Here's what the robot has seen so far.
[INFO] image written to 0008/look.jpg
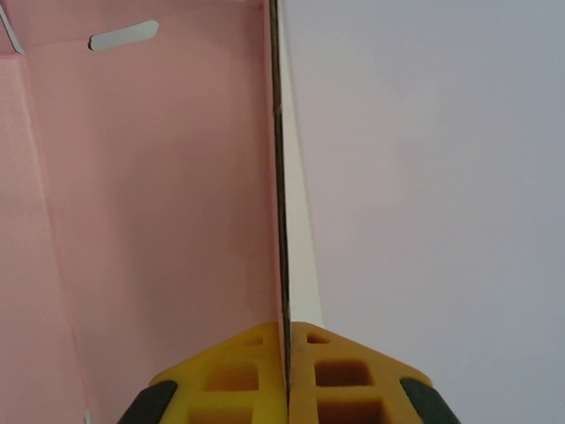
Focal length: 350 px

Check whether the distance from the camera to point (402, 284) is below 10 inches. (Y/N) N
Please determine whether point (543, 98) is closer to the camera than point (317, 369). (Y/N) N
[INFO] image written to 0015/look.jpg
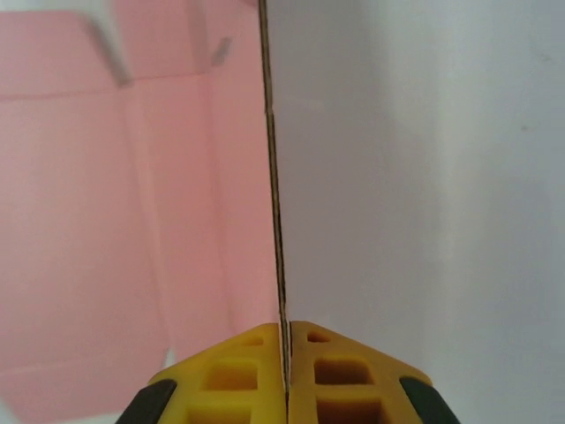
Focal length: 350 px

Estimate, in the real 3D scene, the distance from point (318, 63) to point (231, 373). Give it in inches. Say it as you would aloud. Six inches
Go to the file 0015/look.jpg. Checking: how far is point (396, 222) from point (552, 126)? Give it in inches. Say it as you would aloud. Four inches
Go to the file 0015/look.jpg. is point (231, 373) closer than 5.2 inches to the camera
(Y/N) Y
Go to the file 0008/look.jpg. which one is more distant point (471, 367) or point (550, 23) Point (471, 367)
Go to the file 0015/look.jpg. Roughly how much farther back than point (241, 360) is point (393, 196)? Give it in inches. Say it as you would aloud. Five inches
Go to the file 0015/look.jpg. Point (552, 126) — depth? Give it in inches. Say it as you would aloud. Eight inches
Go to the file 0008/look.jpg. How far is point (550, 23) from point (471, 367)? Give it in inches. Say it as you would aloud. Fourteen inches
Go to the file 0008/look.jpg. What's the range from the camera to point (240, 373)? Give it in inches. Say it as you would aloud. Three inches
